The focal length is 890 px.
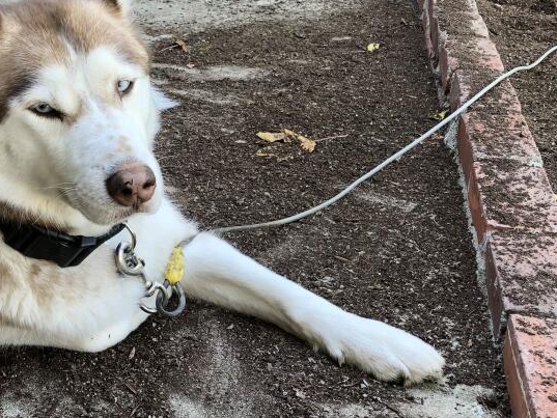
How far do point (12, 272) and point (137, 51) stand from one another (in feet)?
2.01

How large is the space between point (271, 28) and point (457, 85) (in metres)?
1.37

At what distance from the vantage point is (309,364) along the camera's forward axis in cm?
225

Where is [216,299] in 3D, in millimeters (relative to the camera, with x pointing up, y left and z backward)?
(-246, 172, -2441)

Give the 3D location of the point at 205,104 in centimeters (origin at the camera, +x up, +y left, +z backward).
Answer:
(43, 30, -369)

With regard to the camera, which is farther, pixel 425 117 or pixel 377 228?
pixel 425 117

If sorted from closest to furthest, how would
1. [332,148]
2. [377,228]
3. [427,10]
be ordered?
[377,228] < [332,148] < [427,10]

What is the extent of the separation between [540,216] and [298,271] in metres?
0.71

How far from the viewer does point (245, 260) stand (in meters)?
2.41

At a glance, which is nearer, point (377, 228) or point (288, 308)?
point (288, 308)

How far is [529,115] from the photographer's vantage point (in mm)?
3555

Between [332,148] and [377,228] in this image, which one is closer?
[377,228]

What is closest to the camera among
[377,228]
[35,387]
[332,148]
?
[35,387]

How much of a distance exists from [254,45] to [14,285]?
2.55 m

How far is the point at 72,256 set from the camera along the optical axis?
2.06m

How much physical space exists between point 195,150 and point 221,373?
1261mm

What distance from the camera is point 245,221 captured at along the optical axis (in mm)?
2888

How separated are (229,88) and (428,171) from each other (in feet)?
3.42

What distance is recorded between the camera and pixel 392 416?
2099 millimetres

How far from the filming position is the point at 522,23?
4.54 metres

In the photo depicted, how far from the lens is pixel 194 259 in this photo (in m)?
2.42

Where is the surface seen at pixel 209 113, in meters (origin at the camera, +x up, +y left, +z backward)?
(0.39, 0.28, -3.61)

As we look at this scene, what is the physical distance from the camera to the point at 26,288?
208 centimetres
